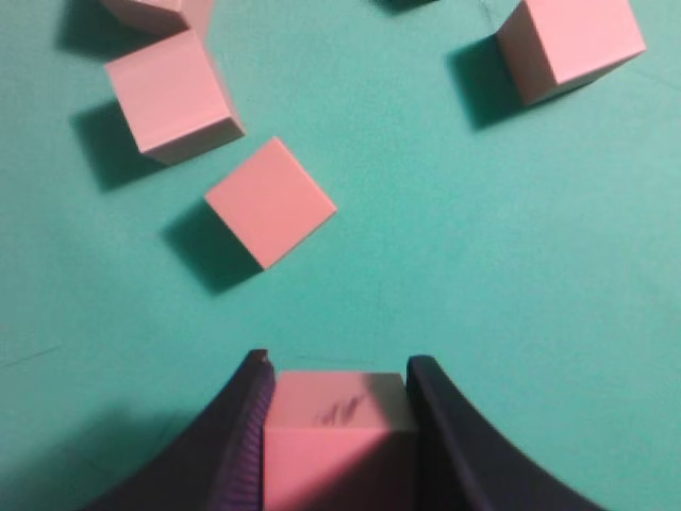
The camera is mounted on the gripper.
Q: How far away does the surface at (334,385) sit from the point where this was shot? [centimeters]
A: 11.9 cm or so.
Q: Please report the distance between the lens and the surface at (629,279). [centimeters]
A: Close to 19.5 cm.
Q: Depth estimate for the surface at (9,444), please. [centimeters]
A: That's 18.9 cm.
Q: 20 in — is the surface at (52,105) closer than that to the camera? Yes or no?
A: Yes
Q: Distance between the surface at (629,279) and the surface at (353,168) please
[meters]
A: I'd say 0.110 m.
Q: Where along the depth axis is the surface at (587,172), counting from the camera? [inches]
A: I'd estimate 7.7 in.
